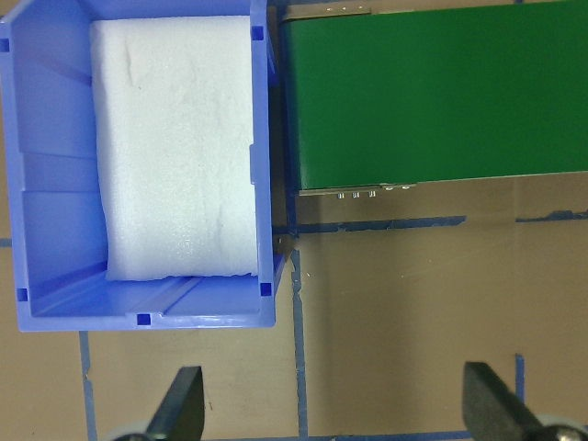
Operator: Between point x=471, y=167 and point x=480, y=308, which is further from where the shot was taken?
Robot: Point x=480, y=308
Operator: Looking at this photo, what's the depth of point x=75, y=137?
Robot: 40.0cm
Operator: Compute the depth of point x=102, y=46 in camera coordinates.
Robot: 42.1cm
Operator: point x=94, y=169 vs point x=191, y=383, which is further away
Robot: Point x=94, y=169
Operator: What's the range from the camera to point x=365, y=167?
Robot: 38.4cm
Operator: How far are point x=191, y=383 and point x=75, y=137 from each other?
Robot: 34.6cm
